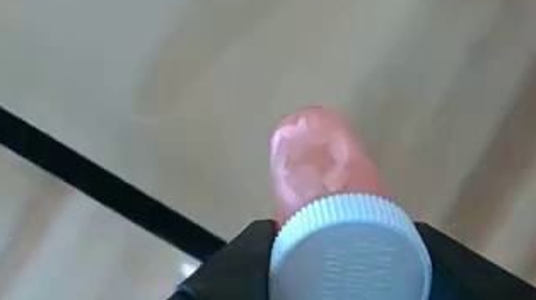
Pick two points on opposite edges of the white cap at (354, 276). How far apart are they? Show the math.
True span ≈ 2.5 cm
Endpoints: (270, 276), (431, 276)
Span in pixels = 431 − 270 = 161 px
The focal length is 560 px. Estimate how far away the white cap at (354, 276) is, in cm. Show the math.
Distance = focal length × true span ÷ span in pixels = 560 × 2.5 ÷ 161 = 8.7 cm
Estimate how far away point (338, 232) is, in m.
0.082
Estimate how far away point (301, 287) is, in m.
0.084
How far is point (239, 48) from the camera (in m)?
0.227
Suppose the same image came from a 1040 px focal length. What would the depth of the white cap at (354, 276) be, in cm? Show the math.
Distance = focal length × true span ÷ span in pixels = 1040 × 2.5 ÷ 161 = 16.1 cm
